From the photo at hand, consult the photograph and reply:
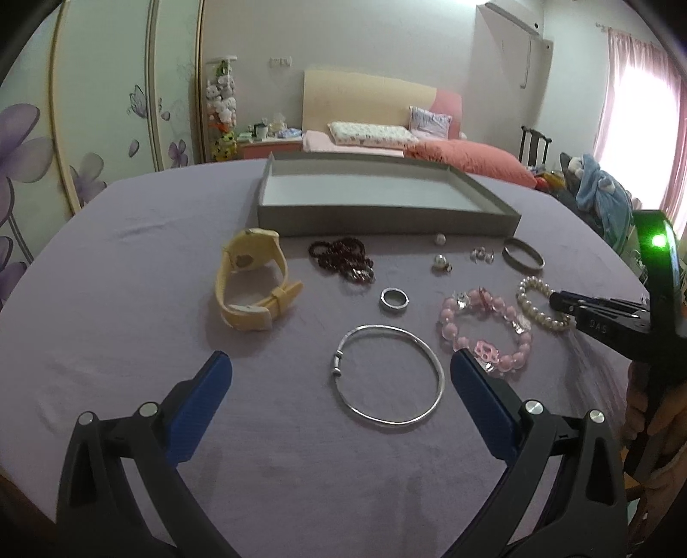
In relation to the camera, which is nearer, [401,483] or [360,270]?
[401,483]

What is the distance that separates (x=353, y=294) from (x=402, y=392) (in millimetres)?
86

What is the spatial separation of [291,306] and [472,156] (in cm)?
137.9

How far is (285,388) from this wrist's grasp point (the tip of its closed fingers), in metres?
0.044

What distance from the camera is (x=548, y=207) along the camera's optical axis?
471mm

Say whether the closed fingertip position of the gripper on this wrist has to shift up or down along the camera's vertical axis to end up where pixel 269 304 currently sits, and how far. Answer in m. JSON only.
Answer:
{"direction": "up", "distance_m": 0.020}

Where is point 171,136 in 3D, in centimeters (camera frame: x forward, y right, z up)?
(125.1, -110.4, 92.7)

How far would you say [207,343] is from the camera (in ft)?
0.512

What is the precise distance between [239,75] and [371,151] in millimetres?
1304

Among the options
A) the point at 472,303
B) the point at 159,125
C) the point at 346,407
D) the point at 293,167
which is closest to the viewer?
the point at 346,407

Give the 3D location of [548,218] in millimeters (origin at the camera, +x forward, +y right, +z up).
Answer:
(410, 424, 126)

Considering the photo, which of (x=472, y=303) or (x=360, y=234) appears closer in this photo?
(x=472, y=303)

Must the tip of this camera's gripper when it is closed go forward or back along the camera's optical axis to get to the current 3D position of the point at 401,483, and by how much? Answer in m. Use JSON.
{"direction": "back", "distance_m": 0.028}

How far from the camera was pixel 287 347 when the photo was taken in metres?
0.162

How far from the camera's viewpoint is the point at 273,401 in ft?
0.438

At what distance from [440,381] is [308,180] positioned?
1.075 ft

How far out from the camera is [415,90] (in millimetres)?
1819

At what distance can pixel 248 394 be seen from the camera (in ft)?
0.441

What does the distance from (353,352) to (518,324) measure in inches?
5.64

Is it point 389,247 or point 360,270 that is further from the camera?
point 389,247

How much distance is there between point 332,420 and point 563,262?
0.376 meters

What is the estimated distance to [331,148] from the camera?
1.609 metres

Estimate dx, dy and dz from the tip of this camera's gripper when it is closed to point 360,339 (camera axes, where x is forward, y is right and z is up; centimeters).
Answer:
(4.2, 1.2, -0.5)

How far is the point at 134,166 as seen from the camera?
92.1cm

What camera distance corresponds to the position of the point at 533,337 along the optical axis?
17.2cm

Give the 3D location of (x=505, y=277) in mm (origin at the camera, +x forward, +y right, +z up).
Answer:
(239, 170, 3)

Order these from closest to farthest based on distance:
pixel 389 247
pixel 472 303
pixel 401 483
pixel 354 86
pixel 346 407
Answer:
pixel 401 483
pixel 346 407
pixel 472 303
pixel 389 247
pixel 354 86
